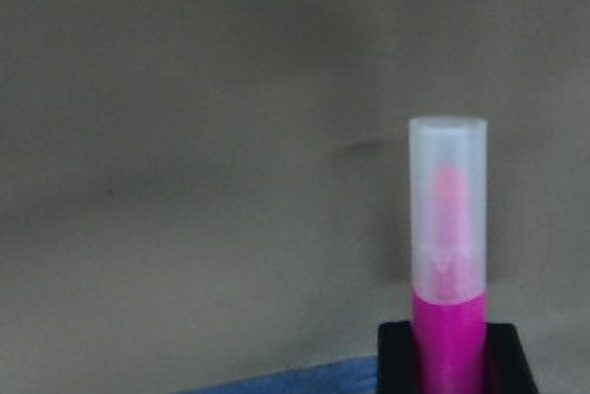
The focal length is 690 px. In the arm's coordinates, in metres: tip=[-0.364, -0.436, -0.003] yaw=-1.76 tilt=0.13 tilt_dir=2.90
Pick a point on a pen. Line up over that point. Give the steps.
Pen: pixel (446, 145)
Spot straight below the gripper: (446, 365)
Error right in the image: about 0.000 m
Error up in the image: about 0.055 m
Image right, in the arm's axes = (cos(yaw), sin(yaw)) = (cos(-1.76), sin(-1.76)) = (-0.188, -0.982)
Image up, in the arm's axes = (-sin(yaw), cos(yaw)) = (0.982, -0.188)
Move = error right * image right + error up * image up = 0.000 * (-0.188, -0.982) + 0.055 * (0.982, -0.188) = (0.054, -0.010) m
Goal = tip + move = (-0.364, -0.436) + (0.054, -0.010) = (-0.310, -0.446) m
Length of the move = sqrt(0.054^2 + (-0.010)^2) = 0.055 m
Lined up to begin with (within 0.02 m)? 0.055 >= 0.02, so no
